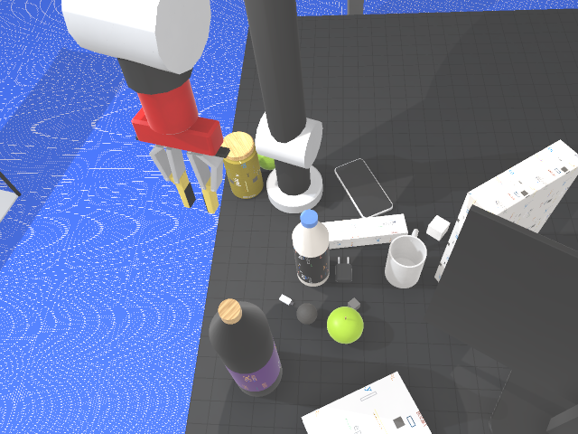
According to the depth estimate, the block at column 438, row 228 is 103 cm from the camera.
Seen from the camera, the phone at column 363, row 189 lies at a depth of 112 cm.
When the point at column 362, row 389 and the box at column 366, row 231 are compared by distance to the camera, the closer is the point at column 362, row 389.
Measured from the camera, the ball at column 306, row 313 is 94 cm away.
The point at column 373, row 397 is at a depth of 86 cm.
